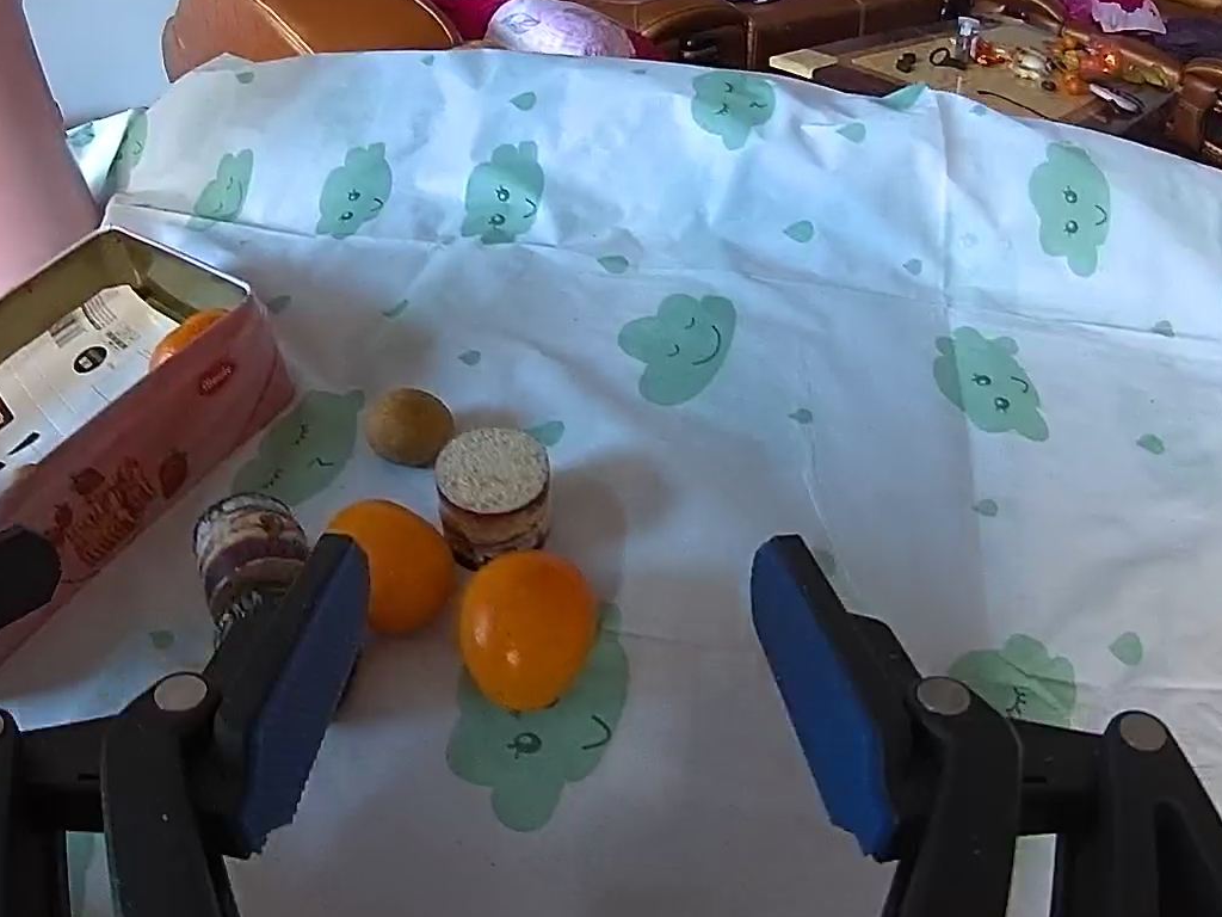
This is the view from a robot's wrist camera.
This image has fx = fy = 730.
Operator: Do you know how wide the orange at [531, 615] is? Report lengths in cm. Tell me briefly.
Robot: Roughly 3.3 centimeters.
